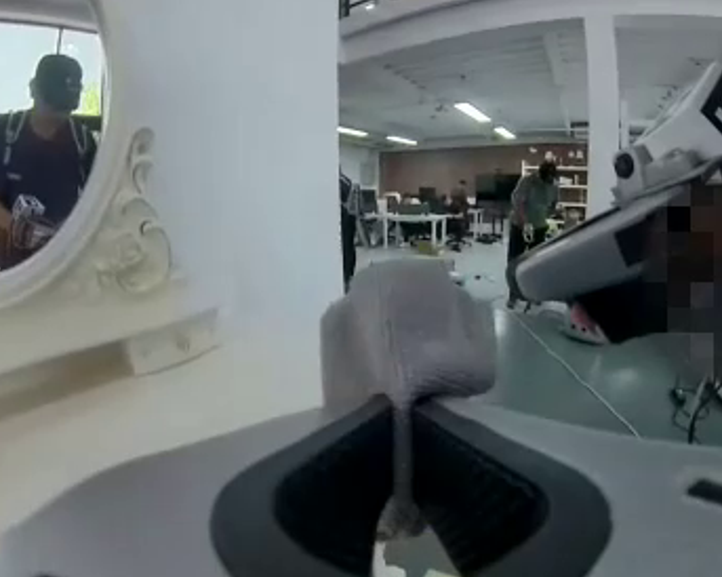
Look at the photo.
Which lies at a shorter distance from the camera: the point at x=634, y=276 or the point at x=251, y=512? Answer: The point at x=251, y=512, by the look of it.
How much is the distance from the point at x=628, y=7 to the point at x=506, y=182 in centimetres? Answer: 336.0 cm or so.
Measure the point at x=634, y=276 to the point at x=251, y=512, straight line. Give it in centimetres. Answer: The distance is about 19.0 cm.
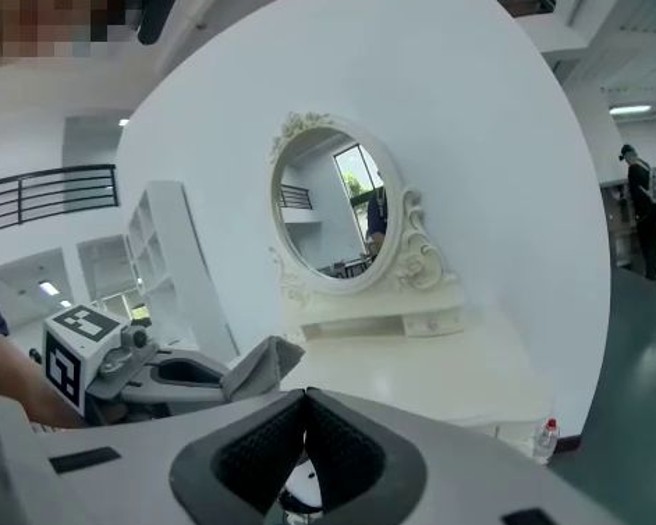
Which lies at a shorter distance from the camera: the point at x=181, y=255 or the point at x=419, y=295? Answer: The point at x=419, y=295, by the look of it.
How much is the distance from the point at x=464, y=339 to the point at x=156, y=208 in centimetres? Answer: 168.2 cm or so.
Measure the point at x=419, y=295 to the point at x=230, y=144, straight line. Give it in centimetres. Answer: The distance is about 112.1 cm.
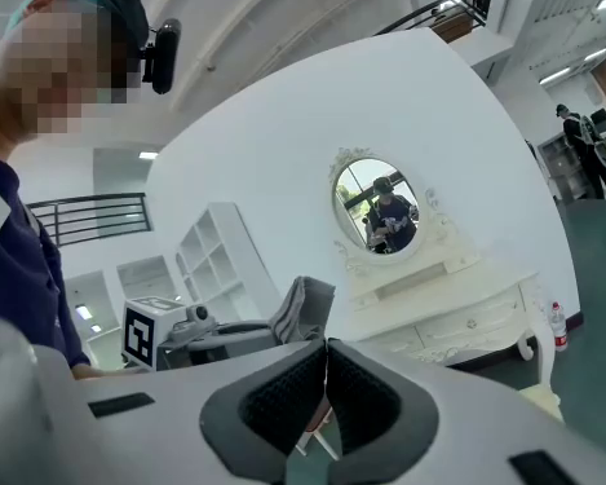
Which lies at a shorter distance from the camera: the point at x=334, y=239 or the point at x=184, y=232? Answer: The point at x=334, y=239, by the look of it.
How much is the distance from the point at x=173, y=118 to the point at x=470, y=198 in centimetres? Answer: 609.3 cm or so.
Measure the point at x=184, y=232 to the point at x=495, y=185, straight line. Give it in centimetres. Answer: The distance is about 286.0 cm.
